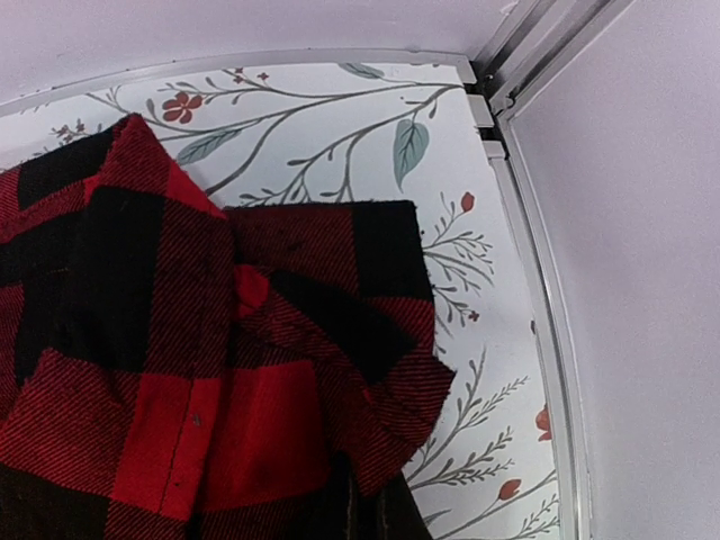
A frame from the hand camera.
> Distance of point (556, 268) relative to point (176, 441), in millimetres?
Straight line: 188 mm.
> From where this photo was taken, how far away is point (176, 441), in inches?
3.0 in.
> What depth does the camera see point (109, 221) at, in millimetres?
That's 76 mm.
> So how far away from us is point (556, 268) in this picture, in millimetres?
187 mm.
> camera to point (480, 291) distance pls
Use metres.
0.144 m.
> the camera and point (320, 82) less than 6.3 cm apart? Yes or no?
No.
